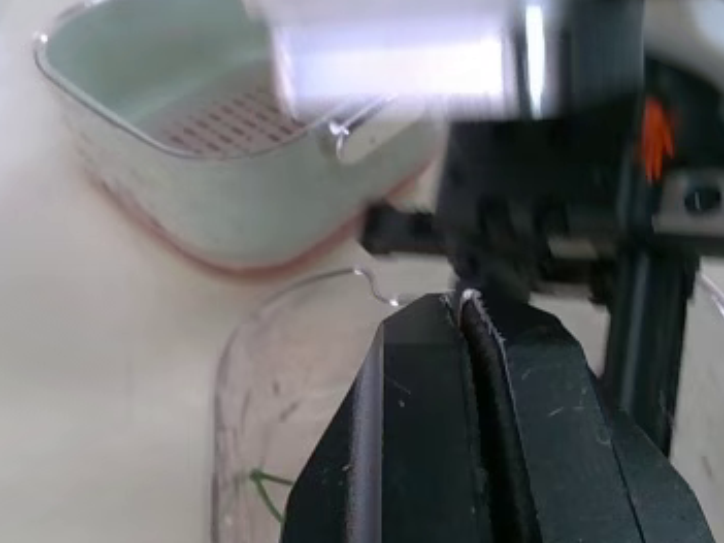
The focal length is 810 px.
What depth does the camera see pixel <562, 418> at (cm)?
6.5

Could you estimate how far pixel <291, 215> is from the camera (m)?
0.325

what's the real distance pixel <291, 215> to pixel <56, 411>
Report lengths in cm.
11.5

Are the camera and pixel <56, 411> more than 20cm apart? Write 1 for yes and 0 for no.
1

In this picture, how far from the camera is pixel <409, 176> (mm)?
371

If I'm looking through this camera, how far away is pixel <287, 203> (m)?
0.318

